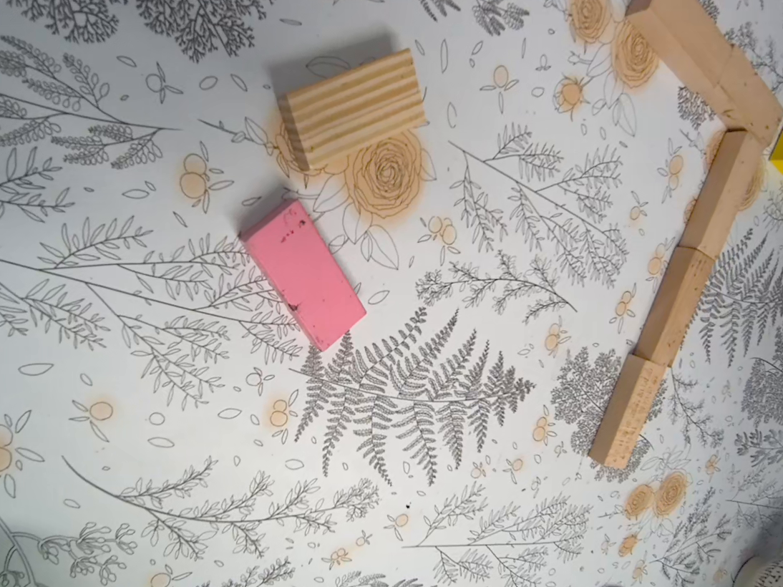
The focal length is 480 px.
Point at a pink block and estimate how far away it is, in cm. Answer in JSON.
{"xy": [300, 276], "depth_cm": 21.1}
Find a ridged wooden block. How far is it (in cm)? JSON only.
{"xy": [352, 109], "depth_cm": 20.3}
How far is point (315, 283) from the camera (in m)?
0.215
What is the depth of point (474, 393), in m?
0.289
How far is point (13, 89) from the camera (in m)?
0.168
